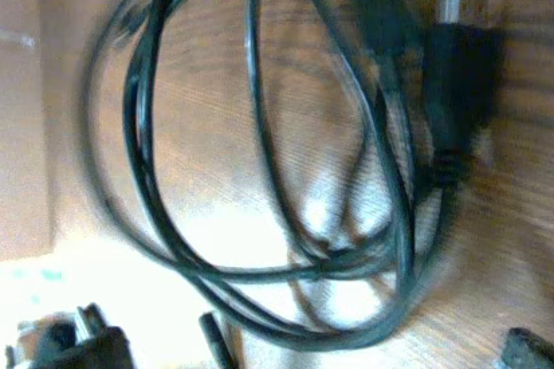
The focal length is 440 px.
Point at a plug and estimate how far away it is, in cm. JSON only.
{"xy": [463, 47], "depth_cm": 11.4}
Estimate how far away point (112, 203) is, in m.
0.46
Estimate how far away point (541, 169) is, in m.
0.11
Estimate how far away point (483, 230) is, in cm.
12.8
